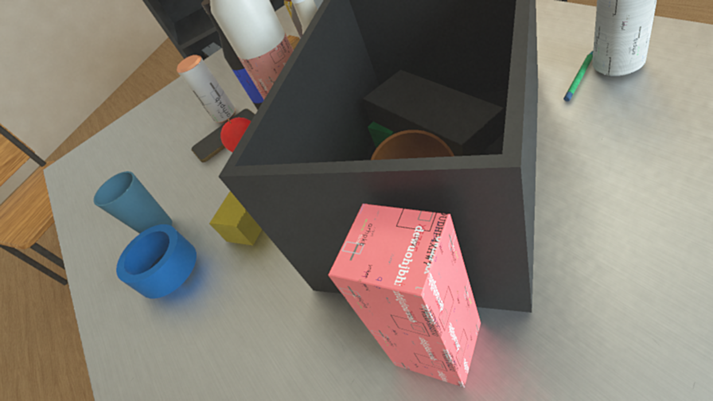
Measure how far the point at x=512, y=286 and the can at pixel x=206, y=88 are from each other. [centimeters] Reply in plain English.
I'd say 68.9 cm.

Check whether the distance from the camera to the point at x=512, y=286 exceeds 30 cm. (yes/no)
yes

How far is the can at pixel x=206, y=88 from me, looking through this camera? [centimeters] Reply in plain English.
Approximately 83.9 cm.

The box at pixel x=411, y=289 vs the point at x=549, y=29: is the first one farther from the camera? (yes/no)
no

Determine whether the pen at pixel x=578, y=77 is located at a distance greater than 40 cm from the camera. (yes/no)
yes

